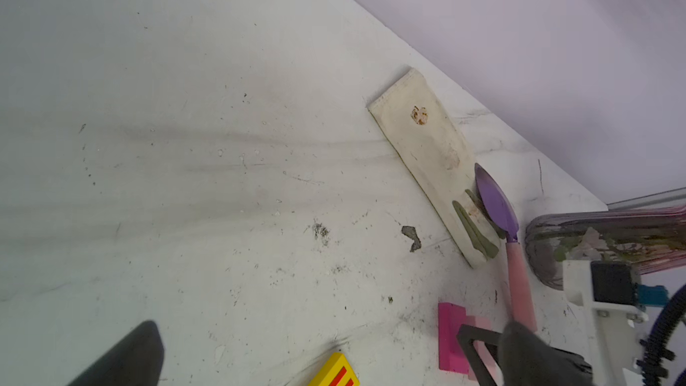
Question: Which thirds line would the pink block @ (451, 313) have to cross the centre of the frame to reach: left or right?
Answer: Left.

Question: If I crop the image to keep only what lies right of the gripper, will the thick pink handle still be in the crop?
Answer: Yes.

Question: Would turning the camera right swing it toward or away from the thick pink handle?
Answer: Toward.

